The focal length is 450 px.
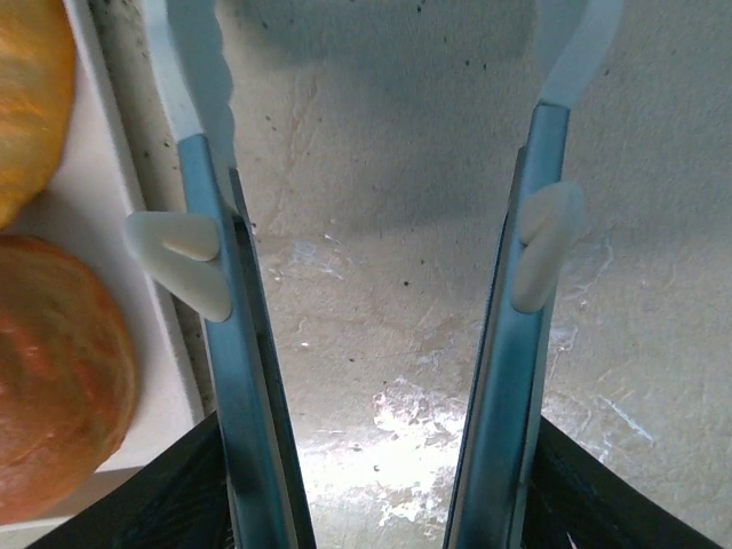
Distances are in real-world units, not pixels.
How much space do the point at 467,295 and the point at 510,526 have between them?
3.15 inches

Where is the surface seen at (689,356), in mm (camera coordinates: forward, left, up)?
(134, -97, -25)

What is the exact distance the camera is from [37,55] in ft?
0.408

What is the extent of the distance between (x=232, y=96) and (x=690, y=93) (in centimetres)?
13.2

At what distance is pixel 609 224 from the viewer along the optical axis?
131 mm

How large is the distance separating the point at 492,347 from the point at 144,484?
55 mm

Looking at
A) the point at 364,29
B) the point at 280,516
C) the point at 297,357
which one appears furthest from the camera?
the point at 297,357

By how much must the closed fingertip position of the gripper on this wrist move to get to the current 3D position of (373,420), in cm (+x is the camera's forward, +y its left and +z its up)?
(5.5, -0.1, -1.7)

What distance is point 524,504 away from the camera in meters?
0.071

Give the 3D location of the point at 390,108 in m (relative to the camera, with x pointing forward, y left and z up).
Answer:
(0.133, -0.007, 0.049)

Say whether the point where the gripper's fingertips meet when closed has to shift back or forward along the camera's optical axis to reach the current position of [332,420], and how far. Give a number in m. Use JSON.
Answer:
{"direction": "forward", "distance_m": 0.057}

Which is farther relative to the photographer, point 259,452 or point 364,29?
point 364,29

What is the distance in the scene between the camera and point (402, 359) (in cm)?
14.6

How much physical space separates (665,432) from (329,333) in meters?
0.110

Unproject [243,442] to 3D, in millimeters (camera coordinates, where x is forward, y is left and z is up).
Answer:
(72, 20, -28)

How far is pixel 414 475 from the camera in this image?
0.152 metres

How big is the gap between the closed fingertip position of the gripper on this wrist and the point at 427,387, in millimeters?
54

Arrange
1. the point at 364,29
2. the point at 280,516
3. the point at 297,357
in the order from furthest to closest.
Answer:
the point at 297,357, the point at 364,29, the point at 280,516

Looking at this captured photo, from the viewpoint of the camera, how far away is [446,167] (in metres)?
0.134

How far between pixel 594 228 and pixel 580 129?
2.9cm

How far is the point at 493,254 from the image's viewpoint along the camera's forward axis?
136mm

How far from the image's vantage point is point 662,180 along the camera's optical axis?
4.98 inches

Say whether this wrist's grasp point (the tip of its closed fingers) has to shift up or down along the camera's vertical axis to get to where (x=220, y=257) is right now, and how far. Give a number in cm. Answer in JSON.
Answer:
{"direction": "up", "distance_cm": 3.5}

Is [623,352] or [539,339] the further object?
[623,352]

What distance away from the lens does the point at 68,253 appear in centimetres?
14.9

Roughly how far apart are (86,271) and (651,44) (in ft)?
0.599

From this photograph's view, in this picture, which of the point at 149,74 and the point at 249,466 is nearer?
the point at 249,466
